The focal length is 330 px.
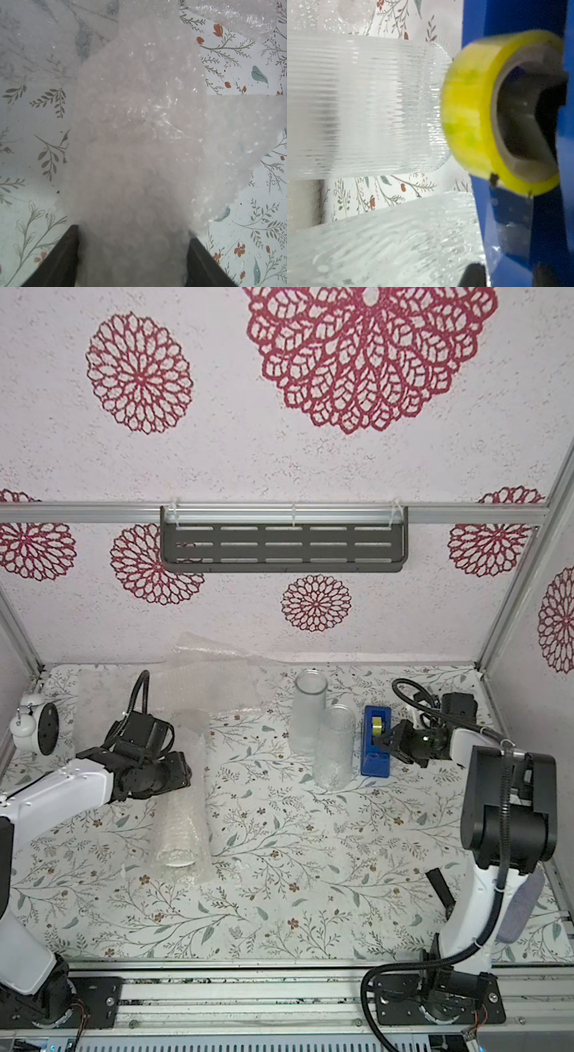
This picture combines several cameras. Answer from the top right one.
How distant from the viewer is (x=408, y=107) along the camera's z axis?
0.214 m

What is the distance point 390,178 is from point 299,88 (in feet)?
0.452

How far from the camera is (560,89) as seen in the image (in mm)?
76

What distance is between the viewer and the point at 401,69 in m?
0.211

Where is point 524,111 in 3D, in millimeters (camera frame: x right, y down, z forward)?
(23, -7, 77)

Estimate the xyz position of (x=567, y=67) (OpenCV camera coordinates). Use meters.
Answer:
(0.031, -0.016, 0.070)

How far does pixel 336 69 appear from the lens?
19.5 cm

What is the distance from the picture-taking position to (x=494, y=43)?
83 mm

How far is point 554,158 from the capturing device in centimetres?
8.3

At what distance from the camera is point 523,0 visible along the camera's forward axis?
9.6 cm

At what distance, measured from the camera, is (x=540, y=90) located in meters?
0.076

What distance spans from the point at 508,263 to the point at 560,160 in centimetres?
4.9

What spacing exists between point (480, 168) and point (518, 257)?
0.127ft

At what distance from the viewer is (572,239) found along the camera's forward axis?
8.1 centimetres

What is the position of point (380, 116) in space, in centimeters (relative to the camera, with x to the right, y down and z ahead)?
(-2.7, -1.6, 21.0)
